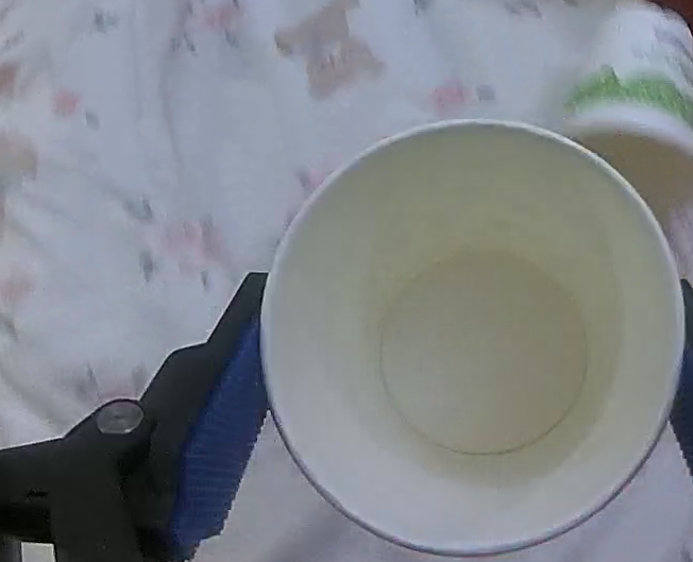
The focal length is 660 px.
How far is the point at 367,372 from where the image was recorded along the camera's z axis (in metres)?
0.114

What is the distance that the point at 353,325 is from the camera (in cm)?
11.3

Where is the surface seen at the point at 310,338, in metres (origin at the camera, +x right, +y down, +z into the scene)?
(-0.006, 0.009, 0.105)

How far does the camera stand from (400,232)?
0.112 meters

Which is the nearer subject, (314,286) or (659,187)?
(314,286)

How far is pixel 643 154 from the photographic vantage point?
23.5 centimetres

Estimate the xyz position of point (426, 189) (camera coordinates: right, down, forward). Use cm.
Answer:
(1.3, -1.5, 10.9)

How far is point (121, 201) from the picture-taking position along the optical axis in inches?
12.17

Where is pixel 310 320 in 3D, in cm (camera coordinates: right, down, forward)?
(-0.6, 0.6, 10.5)

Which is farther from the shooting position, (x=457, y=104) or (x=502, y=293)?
(x=457, y=104)

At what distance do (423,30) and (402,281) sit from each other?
0.250 m

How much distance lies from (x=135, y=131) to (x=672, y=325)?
29.4 cm

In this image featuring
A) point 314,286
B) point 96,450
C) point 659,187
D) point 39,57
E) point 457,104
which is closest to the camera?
point 96,450

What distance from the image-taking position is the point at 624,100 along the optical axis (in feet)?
0.762

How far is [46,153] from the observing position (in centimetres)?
30.9

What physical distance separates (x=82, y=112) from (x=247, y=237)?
4.58 inches

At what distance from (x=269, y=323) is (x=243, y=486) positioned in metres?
0.186

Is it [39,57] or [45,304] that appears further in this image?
[39,57]

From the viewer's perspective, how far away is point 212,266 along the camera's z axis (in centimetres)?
29.9

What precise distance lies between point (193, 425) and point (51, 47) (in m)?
0.329

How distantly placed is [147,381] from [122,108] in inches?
5.60

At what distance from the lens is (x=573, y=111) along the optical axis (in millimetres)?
249

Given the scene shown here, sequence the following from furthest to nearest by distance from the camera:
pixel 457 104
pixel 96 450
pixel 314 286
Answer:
pixel 457 104
pixel 314 286
pixel 96 450
